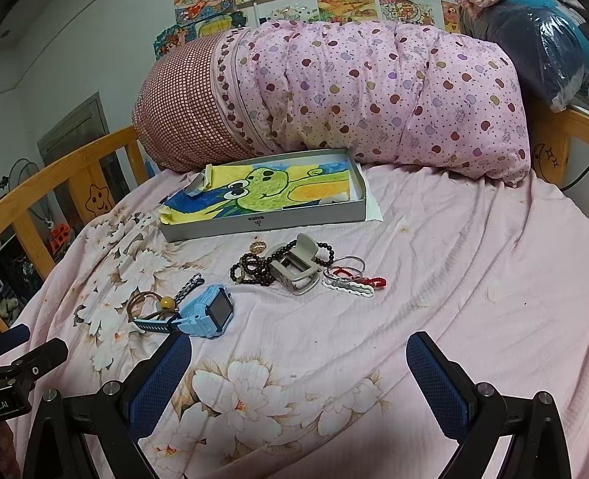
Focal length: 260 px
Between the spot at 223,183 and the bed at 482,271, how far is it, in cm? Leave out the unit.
53
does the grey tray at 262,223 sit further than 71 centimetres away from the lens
nope
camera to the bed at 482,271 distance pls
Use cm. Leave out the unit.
23
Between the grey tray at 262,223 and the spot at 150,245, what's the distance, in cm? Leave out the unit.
21
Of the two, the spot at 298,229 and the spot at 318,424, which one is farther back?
spot at 298,229
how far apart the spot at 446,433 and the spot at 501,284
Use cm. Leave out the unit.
23
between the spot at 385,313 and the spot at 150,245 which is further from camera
spot at 150,245
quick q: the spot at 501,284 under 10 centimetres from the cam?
nope
